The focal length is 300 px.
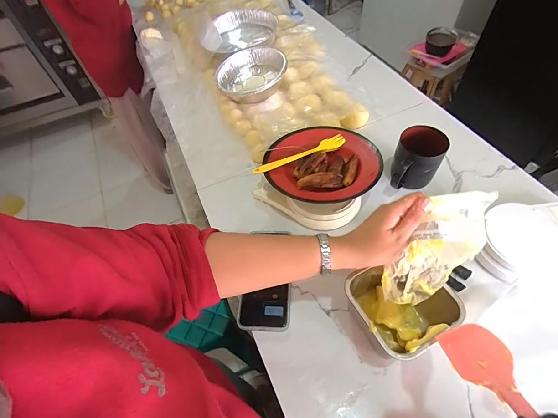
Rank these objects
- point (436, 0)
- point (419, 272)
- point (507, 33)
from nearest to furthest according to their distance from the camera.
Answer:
point (419, 272) < point (507, 33) < point (436, 0)

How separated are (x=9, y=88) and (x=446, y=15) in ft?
7.759

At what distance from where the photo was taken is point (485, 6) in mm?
1449

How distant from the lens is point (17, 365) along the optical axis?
0.152 m

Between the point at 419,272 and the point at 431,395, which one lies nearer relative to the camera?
the point at 419,272

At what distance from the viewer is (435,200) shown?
0.354 metres

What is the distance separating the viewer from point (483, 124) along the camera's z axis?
1.330 meters

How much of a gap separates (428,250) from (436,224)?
0.107ft

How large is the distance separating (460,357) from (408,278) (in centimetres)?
9.5

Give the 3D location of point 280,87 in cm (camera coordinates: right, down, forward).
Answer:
(0.4, -29.7, 74.2)

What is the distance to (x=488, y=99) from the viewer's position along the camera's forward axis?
127.3 centimetres

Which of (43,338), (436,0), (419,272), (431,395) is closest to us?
(43,338)

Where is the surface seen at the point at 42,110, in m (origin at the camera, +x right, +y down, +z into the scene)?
(-1.504, -0.627, 1.931)

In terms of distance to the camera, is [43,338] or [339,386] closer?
[43,338]

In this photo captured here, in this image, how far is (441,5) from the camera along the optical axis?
1.623m

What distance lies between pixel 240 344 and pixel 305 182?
0.549m

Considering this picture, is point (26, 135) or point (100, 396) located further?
point (26, 135)

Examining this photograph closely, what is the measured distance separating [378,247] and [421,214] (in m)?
0.062

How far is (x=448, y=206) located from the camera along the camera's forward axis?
1.173 ft

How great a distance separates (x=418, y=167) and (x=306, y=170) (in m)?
0.195

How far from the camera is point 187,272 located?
335mm

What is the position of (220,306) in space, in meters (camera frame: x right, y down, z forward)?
(-0.163, 0.274, 0.852)

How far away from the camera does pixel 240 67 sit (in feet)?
2.599
